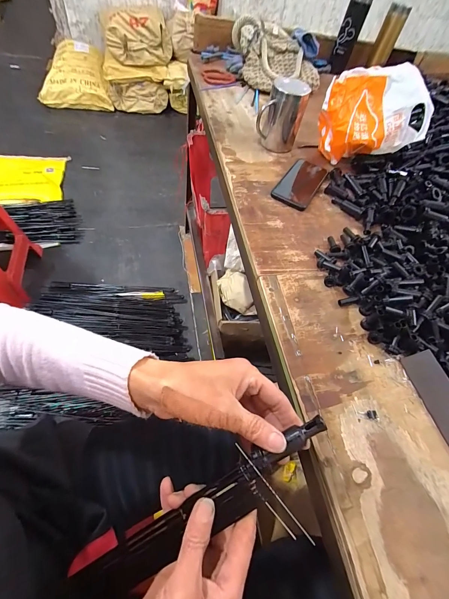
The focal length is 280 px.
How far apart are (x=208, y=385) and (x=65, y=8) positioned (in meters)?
2.45

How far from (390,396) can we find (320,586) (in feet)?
0.73

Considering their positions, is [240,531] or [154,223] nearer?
[240,531]

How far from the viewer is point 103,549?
303 mm

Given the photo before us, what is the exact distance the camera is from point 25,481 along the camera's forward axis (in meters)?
0.34

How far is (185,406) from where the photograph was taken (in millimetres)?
229

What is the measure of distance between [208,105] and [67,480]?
81.9 centimetres

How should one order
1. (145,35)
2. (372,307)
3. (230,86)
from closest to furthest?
1. (372,307)
2. (230,86)
3. (145,35)

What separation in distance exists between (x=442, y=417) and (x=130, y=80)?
7.529 ft

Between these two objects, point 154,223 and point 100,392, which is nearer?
point 100,392

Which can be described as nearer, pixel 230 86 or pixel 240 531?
pixel 240 531

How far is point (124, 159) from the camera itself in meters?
1.73

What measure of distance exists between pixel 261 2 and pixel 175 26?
0.61 m

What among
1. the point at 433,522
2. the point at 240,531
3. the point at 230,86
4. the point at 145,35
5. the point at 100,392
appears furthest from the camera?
the point at 145,35

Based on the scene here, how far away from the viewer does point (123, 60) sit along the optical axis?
1.71 meters

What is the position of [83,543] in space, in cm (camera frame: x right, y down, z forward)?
(-15.4, 26.5, 30.7)

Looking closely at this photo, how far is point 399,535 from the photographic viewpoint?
28.2 cm

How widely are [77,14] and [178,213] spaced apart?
165.7cm

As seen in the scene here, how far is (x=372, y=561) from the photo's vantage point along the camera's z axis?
26.6 centimetres

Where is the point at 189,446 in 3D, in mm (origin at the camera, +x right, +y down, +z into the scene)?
(-46, 191, 368)

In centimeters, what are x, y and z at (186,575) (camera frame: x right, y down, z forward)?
(-2.8, 20.4, 20.9)

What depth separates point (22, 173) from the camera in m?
1.47

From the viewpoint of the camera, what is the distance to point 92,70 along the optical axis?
179.3cm
